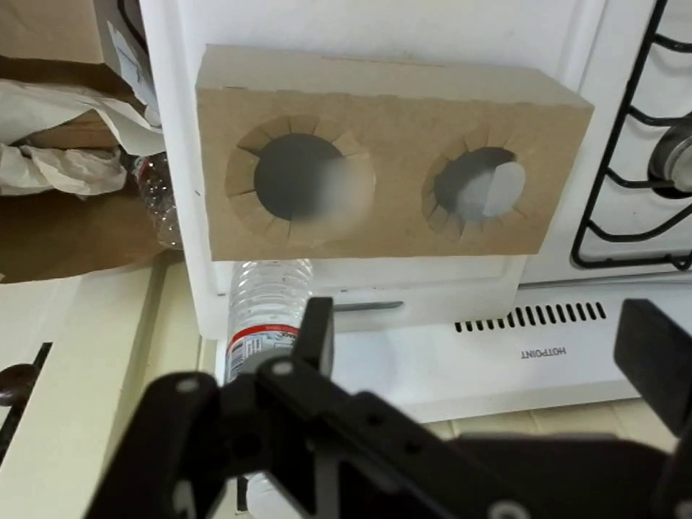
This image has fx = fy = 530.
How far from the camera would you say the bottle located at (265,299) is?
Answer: 13.9 inches
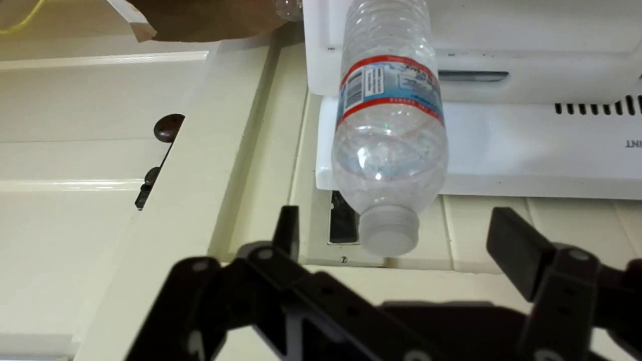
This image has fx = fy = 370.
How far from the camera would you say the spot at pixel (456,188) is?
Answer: 14.0 inches
